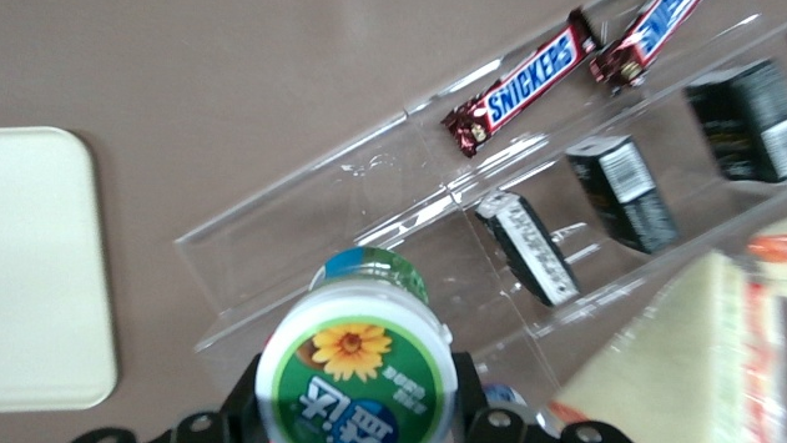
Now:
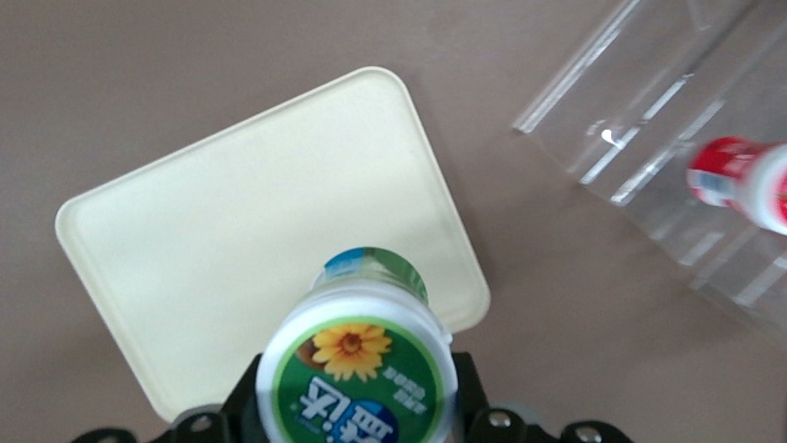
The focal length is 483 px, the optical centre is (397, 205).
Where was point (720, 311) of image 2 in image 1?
out of view
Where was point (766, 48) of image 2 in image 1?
[423, 245]
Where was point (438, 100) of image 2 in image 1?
[120, 180]
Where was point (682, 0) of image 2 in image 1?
[363, 176]
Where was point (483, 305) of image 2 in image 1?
[106, 386]
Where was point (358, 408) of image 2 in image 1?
moved
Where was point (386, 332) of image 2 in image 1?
moved
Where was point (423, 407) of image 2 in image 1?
moved
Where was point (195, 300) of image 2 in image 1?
out of view
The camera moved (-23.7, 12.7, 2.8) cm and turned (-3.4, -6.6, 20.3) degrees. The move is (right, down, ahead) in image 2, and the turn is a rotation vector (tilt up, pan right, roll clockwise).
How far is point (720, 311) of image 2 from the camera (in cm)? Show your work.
In image 1: out of view, so can't triangulate
Depth: about 45.7 cm
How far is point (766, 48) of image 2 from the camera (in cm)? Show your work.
In image 1: (423, 245)
Lens distortion: small
Without the rotation = (423, 245) rotated by (3.4, 6.6, -20.3) degrees = (486, 196)
Shift in x = 486 - 766 = -280 px
Pixels from centre = 486 - 397 = 89 px
Depth = (focal length * move right - pixels from centre * move ahead) / shift = (483 * (-23.7) - 89 * 2.8) / (-280) = (-11447.1 - 249.2) / (-280) = -11696.3 / (-280) = 41.8 cm
